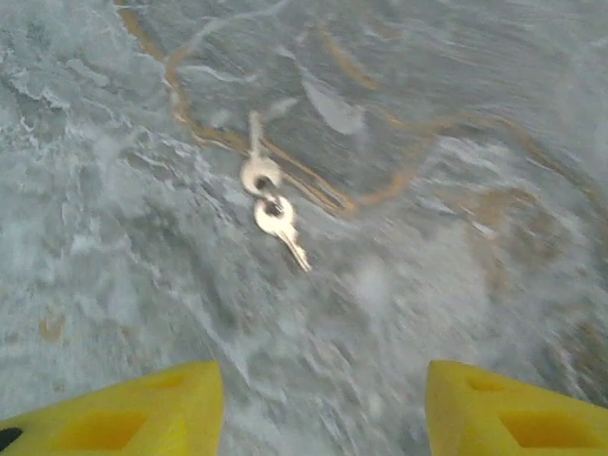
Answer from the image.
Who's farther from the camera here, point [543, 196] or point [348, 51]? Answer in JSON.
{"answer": "point [543, 196]"}

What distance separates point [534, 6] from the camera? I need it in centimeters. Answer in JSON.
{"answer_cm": 19.6}

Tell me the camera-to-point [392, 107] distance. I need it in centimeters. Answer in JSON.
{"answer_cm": 17.9}

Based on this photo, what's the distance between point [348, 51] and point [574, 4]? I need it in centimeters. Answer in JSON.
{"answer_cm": 11.6}

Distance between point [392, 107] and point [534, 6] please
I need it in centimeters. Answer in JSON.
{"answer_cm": 8.6}

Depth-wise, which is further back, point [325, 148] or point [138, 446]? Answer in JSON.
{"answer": "point [325, 148]"}

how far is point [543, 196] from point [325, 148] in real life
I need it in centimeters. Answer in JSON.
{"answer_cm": 10.4}

